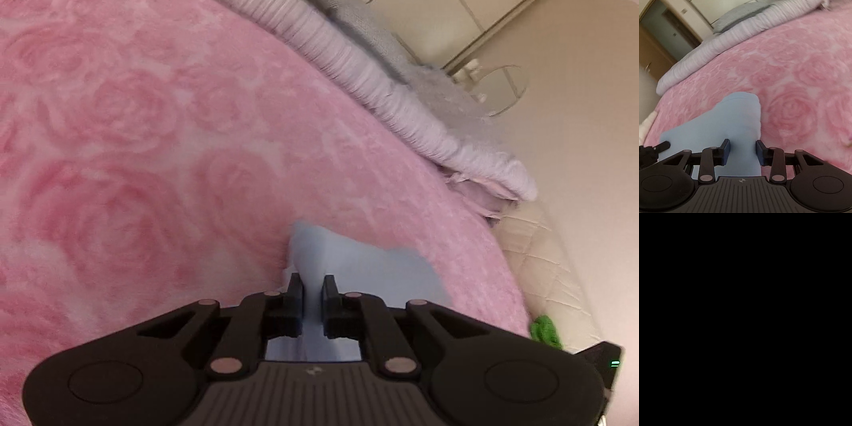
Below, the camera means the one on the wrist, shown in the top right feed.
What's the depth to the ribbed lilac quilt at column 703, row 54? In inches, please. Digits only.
26.8
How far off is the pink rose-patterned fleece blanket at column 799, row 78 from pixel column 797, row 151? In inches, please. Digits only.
7.7
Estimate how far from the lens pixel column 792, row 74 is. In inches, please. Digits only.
10.3
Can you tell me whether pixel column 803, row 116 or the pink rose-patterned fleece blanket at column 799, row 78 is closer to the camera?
pixel column 803, row 116
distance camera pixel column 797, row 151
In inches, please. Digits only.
3.4
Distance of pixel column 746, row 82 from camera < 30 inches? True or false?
True.
